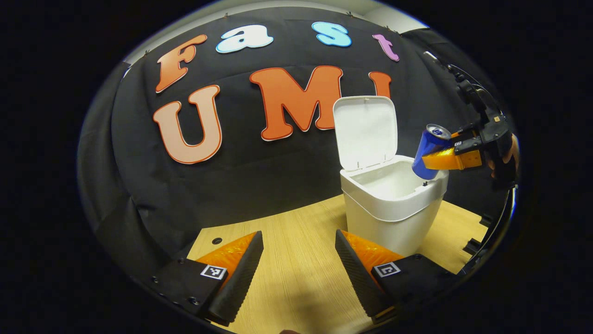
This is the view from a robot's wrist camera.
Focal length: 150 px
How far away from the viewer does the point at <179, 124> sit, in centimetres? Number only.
38.9

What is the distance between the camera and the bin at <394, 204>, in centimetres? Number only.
19.0

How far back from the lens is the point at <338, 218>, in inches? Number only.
21.8

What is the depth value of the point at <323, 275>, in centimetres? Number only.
30.2

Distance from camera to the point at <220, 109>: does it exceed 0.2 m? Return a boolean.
True

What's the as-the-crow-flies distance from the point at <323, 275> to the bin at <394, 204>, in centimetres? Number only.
29.8

